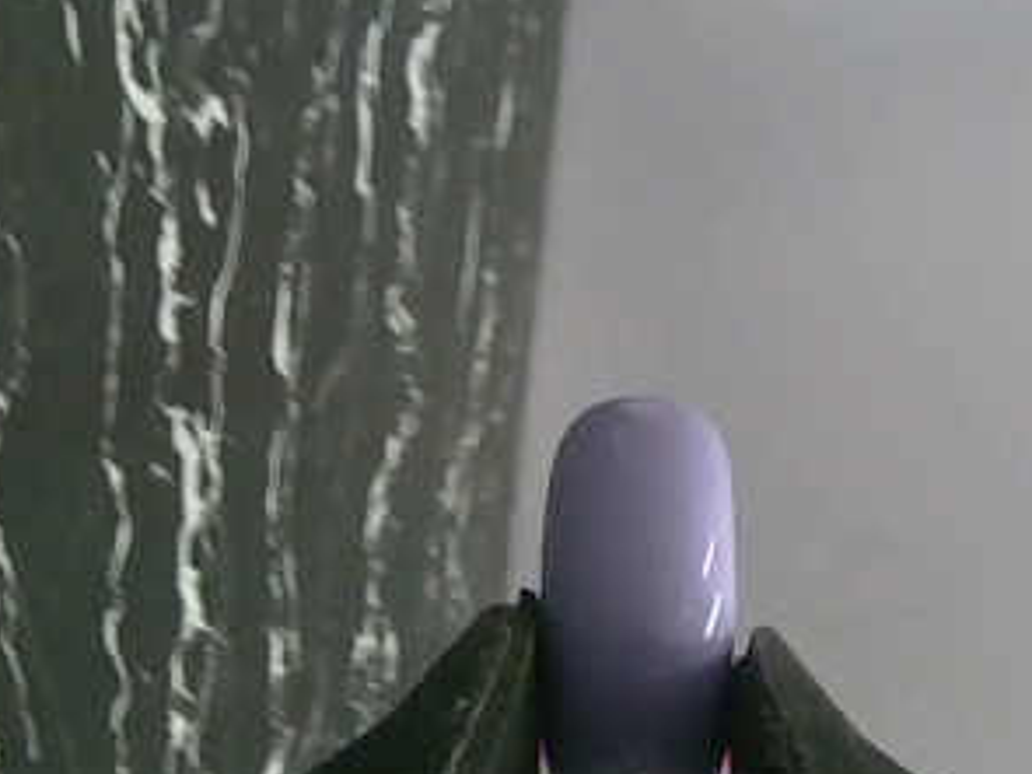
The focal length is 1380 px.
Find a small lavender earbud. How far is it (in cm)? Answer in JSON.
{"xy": [641, 513], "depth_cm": 14.1}
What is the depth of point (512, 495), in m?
0.734
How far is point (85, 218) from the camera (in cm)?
27.1
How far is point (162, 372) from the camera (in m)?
0.314
